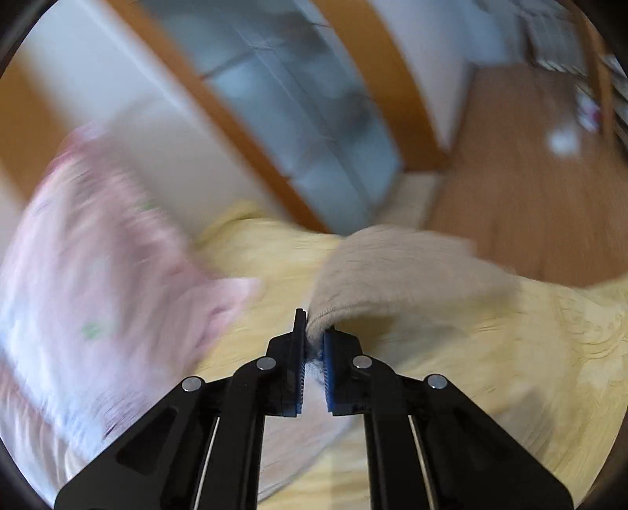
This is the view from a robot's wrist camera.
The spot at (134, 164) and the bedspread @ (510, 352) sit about 53.9 cm from each other.
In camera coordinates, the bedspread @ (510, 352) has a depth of 10.1 cm.
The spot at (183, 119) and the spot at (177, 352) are 40.3 cm apart.
